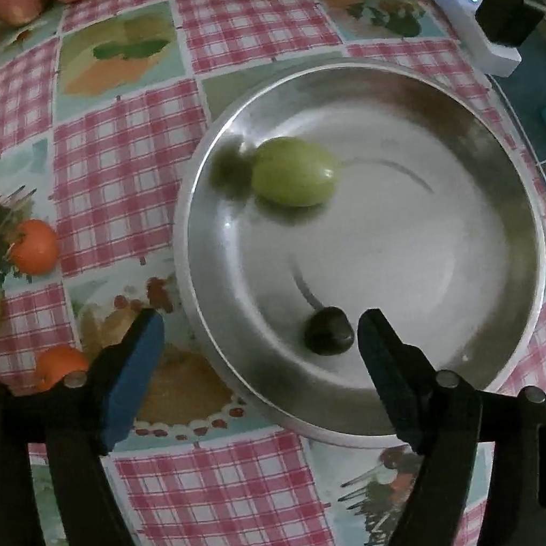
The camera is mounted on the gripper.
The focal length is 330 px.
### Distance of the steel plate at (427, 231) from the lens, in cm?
19.5 cm

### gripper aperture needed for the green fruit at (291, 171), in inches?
1.8 in

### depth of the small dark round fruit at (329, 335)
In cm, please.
16.4 cm

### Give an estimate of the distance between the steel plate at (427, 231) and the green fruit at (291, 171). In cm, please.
10.2 cm

